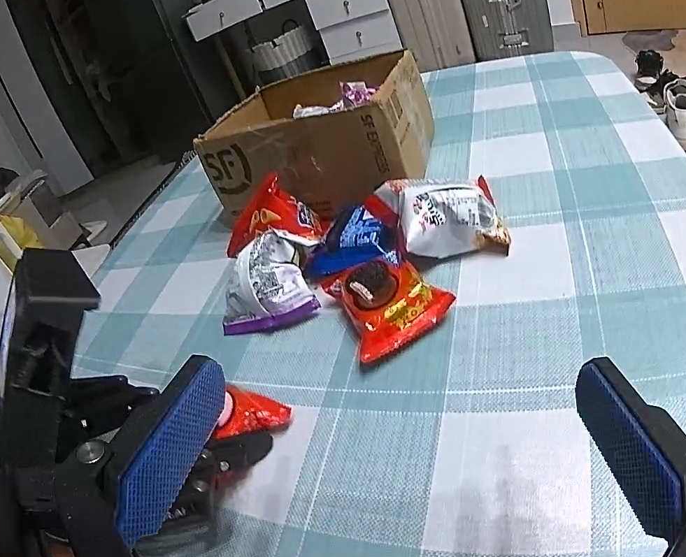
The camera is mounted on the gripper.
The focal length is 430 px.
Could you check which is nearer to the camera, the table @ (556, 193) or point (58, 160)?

The table @ (556, 193).

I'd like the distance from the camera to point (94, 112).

224.2 cm.

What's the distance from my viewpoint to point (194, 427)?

9.7 cm.

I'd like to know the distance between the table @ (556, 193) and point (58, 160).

331.6 cm.

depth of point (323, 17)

162.0 cm.

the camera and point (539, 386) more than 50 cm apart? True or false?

False.

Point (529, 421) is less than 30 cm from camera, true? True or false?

True.

